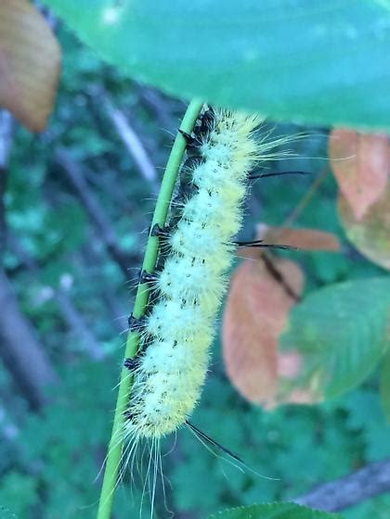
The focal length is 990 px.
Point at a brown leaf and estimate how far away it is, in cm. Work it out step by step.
Pixel: (256, 326)
Edges: (247, 397), (264, 265)
Span in the image = √((264 − 247)² + (397 − 265)²) = 133 px
Physical span ≈ 3.2 cm
Depth = focal length × physical span / span in the image = 990 × 3.2 / 133 = 23.8 cm
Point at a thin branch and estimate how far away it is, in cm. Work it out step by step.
Pixel: (93, 208)
Edges: (59, 148), (128, 276)
Span in the image = √((128 − 59)² + (276 − 148)²) = 145 px
Physical span ≈ 5.3 cm
Depth = focal length × physical span / span in the image = 990 × 5.3 / 145 = 36.2 cm
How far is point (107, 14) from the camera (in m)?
0.12
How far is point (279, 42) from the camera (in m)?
0.12
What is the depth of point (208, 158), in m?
0.19
